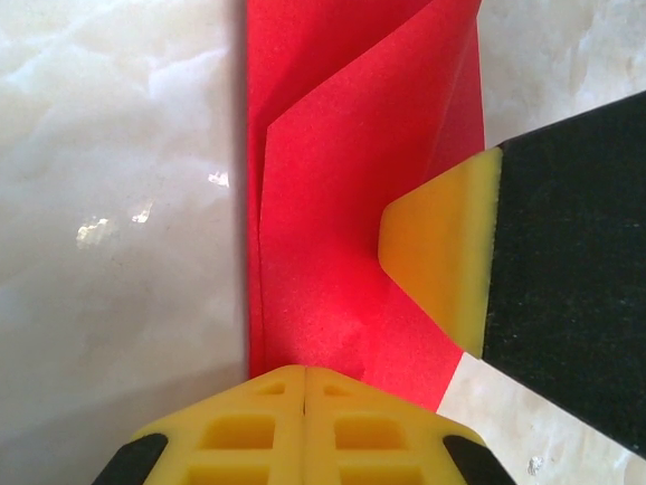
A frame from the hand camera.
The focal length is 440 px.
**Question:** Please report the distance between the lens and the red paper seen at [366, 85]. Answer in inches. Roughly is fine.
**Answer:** 4 in

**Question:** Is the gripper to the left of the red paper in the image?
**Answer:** yes

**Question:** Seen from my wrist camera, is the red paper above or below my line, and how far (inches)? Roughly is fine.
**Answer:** 2 in up

